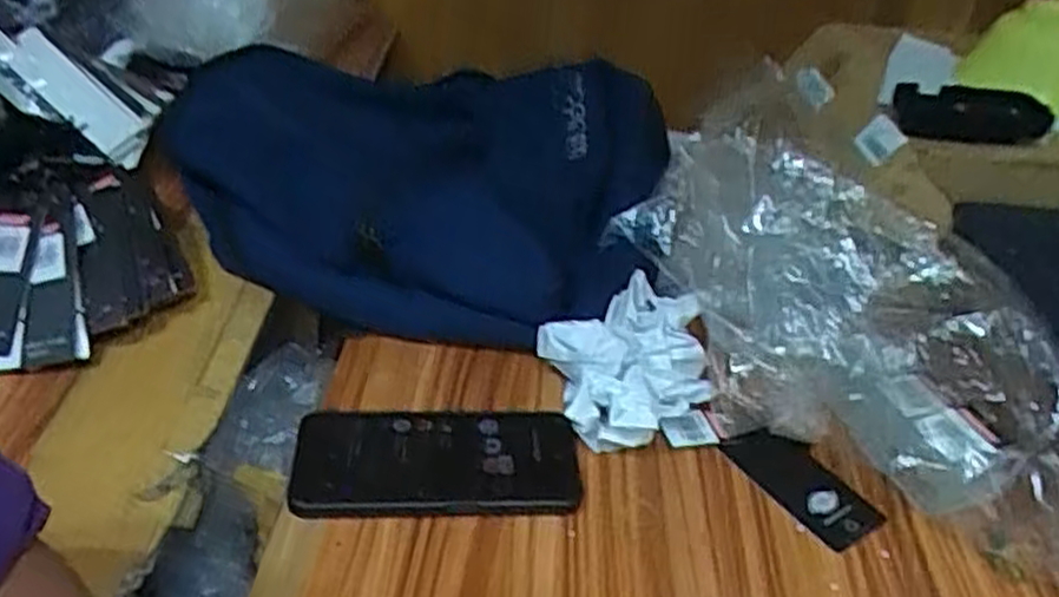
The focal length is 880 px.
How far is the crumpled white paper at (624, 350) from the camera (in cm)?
59.5
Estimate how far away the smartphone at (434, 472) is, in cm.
53.4
